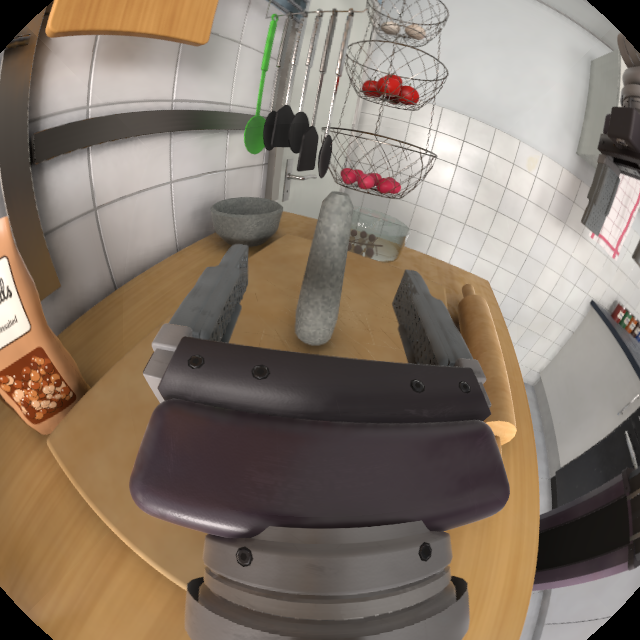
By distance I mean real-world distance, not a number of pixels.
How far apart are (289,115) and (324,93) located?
557 millimetres

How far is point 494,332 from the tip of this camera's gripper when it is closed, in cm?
27.1

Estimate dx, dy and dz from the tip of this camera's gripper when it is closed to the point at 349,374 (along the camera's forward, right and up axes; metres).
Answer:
(-0.085, 0.005, -0.042)

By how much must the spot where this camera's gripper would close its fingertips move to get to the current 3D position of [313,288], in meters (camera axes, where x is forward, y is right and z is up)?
(0.039, -0.008, -0.003)

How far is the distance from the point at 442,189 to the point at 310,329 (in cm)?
137.0

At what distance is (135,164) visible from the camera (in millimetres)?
259

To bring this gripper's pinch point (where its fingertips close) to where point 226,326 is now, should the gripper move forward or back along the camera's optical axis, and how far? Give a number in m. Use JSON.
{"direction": "back", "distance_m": 0.035}

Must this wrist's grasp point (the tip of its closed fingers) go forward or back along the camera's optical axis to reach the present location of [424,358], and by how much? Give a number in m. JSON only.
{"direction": "back", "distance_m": 0.041}

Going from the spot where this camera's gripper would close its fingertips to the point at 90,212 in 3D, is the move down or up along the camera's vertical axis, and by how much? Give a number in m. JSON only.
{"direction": "up", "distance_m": 0.125}

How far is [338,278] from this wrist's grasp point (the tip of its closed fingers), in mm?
37

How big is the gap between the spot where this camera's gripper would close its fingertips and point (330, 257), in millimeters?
28

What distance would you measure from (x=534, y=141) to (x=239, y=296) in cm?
164.4

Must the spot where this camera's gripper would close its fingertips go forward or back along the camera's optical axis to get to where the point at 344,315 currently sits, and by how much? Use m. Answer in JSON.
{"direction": "forward", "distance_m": 0.128}

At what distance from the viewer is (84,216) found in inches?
8.56

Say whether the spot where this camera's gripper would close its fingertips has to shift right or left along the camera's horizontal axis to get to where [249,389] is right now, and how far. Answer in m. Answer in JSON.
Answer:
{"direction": "left", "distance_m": 0.020}

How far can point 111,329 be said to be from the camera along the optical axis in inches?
9.80

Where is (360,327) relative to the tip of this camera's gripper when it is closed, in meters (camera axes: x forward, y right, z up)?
(0.116, 0.040, -0.035)

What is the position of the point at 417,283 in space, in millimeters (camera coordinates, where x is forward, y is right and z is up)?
(134, 55, 21)

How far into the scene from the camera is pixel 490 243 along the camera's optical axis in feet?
3.915

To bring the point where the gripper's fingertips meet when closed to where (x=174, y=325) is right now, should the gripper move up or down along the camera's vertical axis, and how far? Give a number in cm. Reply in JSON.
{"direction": "down", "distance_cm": 2.9}
